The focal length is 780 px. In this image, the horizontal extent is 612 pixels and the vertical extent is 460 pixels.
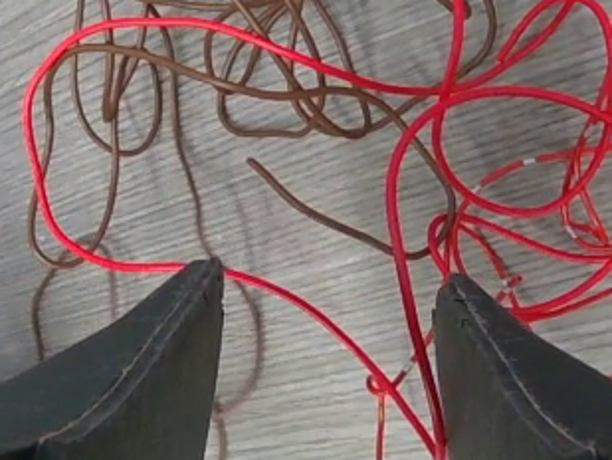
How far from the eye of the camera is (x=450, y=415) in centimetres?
12.5

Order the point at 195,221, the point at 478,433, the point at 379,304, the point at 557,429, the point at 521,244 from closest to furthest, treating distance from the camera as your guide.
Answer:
1. the point at 557,429
2. the point at 478,433
3. the point at 521,244
4. the point at 379,304
5. the point at 195,221

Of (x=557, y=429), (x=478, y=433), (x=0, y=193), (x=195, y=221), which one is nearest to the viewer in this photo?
(x=557, y=429)

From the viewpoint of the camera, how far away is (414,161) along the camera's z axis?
0.652ft

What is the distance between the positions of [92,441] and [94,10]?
0.610 ft

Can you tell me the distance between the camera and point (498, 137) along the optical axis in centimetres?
18.8

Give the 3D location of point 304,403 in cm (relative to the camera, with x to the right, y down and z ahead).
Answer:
(0.0, 5.0, 22.9)

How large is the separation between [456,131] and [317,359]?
77 mm

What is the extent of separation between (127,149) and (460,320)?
0.149m

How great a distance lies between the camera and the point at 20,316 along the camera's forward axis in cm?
27.2

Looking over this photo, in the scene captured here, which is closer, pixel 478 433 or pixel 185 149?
pixel 478 433

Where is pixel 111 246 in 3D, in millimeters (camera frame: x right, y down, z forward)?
(-61, 5, 249)

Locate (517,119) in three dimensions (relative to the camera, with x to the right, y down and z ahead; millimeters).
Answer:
(51, -27, 185)

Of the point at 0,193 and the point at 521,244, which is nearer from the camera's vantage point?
the point at 521,244

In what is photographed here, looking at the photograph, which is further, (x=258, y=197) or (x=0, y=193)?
(x=0, y=193)

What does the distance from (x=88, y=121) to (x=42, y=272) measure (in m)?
0.056

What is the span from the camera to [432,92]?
0.182 metres

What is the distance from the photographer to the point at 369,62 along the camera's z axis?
0.199 meters

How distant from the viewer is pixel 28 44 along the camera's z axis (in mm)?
247

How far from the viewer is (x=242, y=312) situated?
23.2cm

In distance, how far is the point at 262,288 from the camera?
0.745ft

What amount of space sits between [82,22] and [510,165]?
13.7 cm
